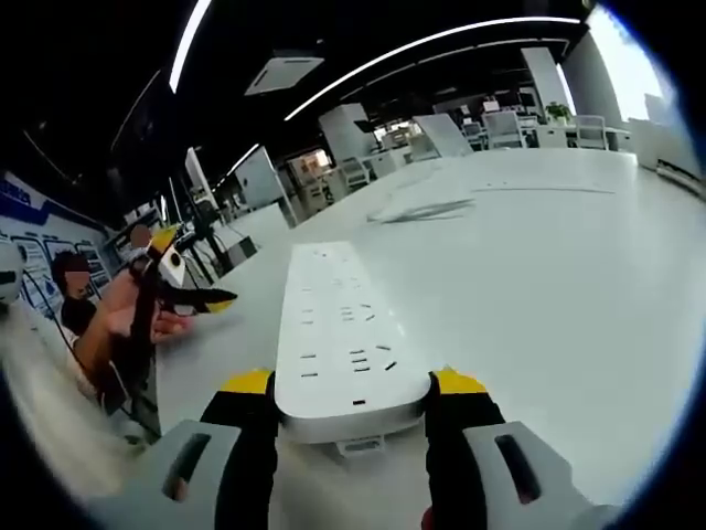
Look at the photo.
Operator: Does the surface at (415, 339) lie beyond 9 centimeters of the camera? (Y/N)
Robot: Y.
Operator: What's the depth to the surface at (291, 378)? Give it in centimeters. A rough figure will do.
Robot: 9 centimeters, roughly.
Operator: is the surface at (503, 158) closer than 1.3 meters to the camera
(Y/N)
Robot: Y.
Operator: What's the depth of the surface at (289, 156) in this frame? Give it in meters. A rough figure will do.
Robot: 4.74 meters from the camera.
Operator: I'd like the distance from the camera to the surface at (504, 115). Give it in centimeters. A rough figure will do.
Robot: Maybe 181 centimeters.
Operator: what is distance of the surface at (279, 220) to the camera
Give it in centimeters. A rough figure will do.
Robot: Roughly 203 centimeters from the viewpoint.
